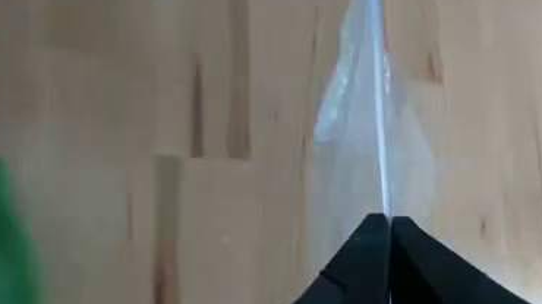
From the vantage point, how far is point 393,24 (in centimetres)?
28.3

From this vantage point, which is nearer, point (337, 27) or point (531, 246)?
point (337, 27)

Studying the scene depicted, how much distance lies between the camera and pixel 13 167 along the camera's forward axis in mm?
194

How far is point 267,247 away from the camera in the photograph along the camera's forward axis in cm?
22.7

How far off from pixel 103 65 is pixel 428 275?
17.8 cm

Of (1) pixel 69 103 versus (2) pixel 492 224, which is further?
(2) pixel 492 224

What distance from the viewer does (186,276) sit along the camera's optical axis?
8.30 inches

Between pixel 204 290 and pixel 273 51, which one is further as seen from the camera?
pixel 273 51

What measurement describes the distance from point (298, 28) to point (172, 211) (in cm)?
11.5

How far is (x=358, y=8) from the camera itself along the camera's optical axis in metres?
0.27

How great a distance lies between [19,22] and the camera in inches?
8.01

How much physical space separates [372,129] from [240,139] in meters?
0.08

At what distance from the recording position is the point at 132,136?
0.21 m

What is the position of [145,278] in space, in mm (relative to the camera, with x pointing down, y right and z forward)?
(52, -50, 205)

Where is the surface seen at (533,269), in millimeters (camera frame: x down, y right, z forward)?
(80, 178, 298)

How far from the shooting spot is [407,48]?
0.933ft

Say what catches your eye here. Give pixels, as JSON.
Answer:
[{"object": "clear wrapper", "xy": [381, 202]}]

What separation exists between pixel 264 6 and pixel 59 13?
0.306 ft
